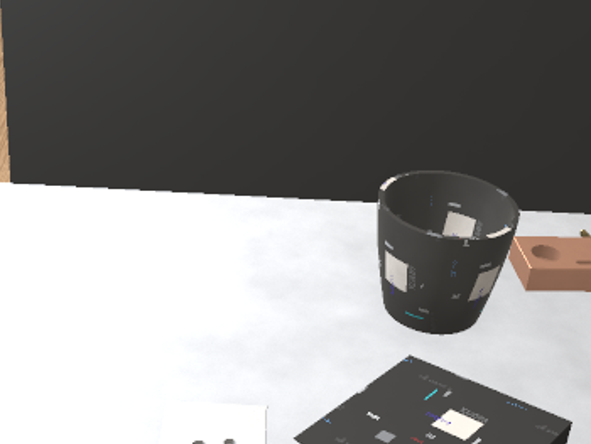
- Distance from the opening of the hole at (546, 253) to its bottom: 0.011 m
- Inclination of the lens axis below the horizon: 30°
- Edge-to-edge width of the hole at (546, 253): 0.023 m
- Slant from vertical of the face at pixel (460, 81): 0°
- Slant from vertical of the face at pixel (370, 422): 82°
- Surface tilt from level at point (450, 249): 87°
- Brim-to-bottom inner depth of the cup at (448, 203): 0.078 m
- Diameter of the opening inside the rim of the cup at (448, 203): 0.089 m
